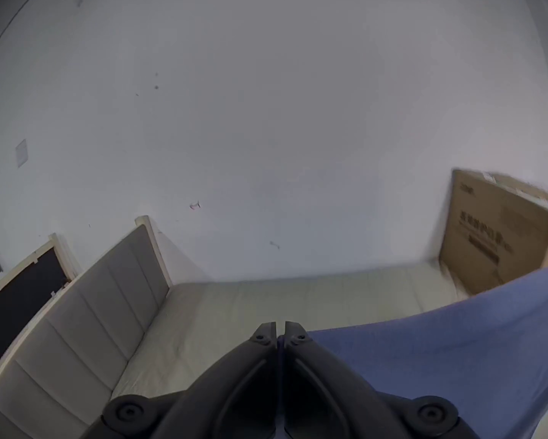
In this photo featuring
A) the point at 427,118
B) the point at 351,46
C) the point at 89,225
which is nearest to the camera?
the point at 351,46

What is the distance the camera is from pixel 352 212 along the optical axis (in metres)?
0.92

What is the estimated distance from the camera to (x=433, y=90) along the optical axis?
69.6 cm

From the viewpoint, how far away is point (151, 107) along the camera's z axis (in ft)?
2.50

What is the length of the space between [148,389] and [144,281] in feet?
1.54

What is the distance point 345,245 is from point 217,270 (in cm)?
63.6

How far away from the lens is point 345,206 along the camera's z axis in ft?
3.00

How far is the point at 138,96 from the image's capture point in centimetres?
74.0

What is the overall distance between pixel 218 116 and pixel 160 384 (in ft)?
3.25

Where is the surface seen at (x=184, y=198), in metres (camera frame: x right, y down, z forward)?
(-0.397, -0.097, 0.913)

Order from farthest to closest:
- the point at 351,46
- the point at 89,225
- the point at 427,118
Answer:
the point at 89,225 > the point at 427,118 > the point at 351,46

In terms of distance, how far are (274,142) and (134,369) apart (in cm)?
101.2

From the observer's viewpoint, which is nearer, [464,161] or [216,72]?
[216,72]

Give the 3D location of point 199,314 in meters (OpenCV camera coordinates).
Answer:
(-0.317, 0.396, 0.828)

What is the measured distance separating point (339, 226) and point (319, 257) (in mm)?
183

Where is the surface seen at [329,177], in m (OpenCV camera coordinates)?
(0.228, -0.177, 0.871)

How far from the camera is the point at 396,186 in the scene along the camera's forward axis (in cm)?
87.2

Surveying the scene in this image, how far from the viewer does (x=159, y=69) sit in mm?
701

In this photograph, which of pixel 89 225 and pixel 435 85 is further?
pixel 89 225

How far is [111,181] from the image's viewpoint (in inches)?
34.57

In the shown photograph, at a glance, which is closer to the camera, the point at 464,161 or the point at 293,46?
the point at 293,46

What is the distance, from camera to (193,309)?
0.86 meters

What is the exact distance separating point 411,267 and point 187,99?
1.30 meters
